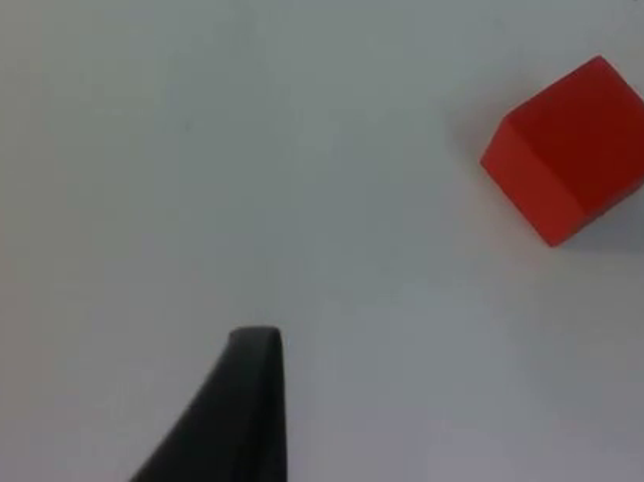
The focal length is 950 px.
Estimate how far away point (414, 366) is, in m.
0.373
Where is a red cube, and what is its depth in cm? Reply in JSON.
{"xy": [581, 148], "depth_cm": 36.0}
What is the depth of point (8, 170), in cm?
40.2
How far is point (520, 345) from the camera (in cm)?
37.8
